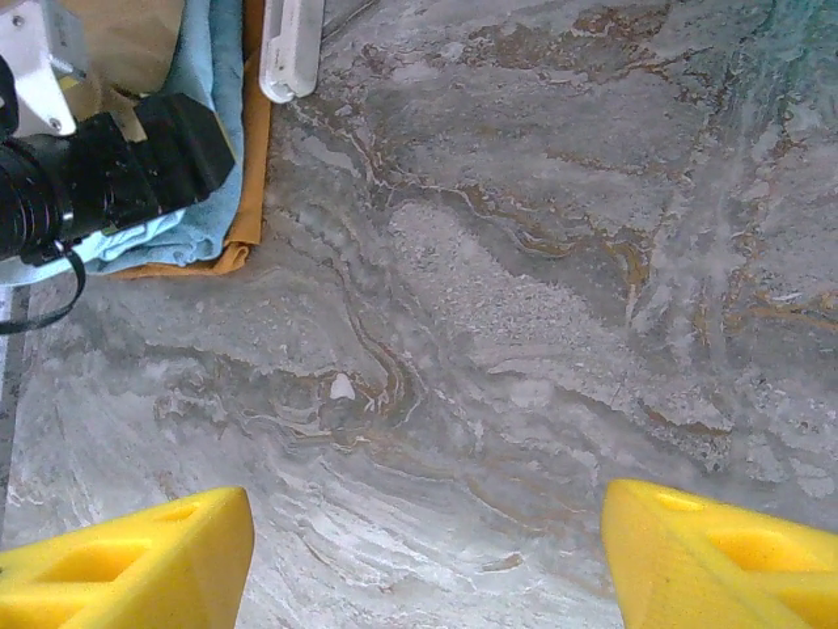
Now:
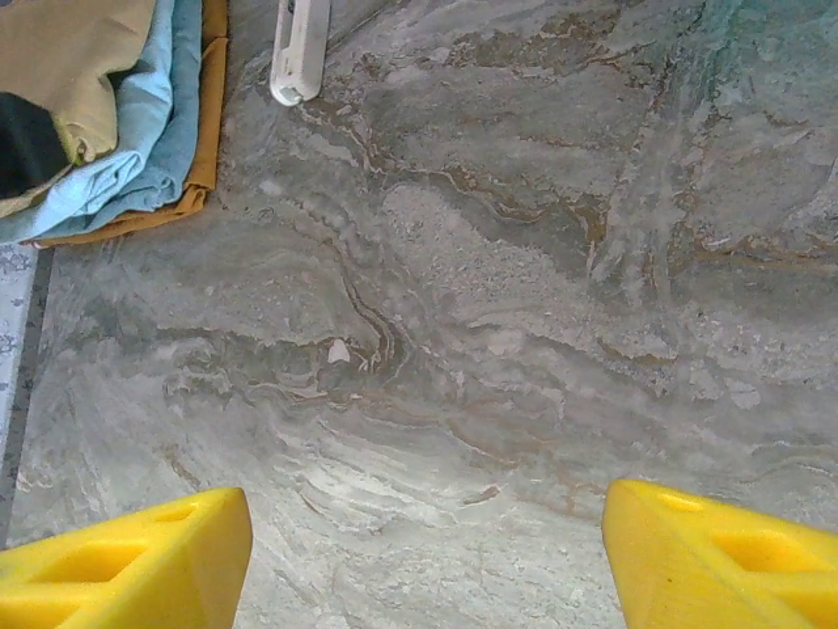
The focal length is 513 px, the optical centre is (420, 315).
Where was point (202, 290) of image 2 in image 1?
[192, 305]
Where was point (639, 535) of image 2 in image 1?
on the gripper
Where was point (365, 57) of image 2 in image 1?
[367, 49]
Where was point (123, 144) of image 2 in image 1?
hidden
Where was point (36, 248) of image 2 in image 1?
hidden
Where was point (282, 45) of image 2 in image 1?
[271, 33]
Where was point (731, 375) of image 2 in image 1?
[798, 456]
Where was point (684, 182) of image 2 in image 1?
[745, 222]
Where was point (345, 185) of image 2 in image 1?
[345, 198]
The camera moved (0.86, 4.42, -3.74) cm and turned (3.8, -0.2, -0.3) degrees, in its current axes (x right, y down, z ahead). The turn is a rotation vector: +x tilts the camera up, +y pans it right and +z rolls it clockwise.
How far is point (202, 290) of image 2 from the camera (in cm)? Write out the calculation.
Same point in image 1: (192, 305)
Lens distortion: small
Without the rotation = (192, 305) rotated by (-3.8, 0.2, 0.3) degrees = (194, 338)
Parallax in y = 338 − 290 = 48 px
Pixels from centre = 338 − 315 = 23 px
Depth = (focal length × move down − pixels from centre × move ahead) ÷ parallax = (513 × 4.42 − 23 × (-3.74)) ÷ 48 = (2267.46 − (-86.02)) ÷ 48 = 2353.48 ÷ 48 = 49.0 cm
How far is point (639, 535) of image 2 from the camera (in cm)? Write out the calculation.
Same point in image 1: it moves with the camera, so can't triangulate
Depth by eye ≈ 7.9 cm
